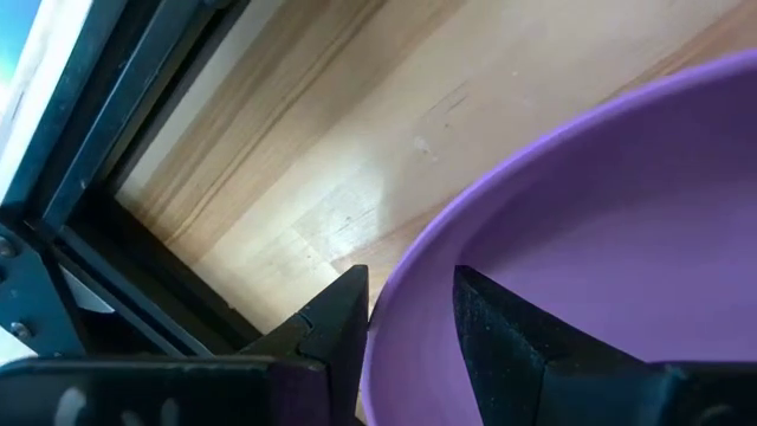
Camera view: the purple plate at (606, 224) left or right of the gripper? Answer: It's right for the purple plate at (606, 224).
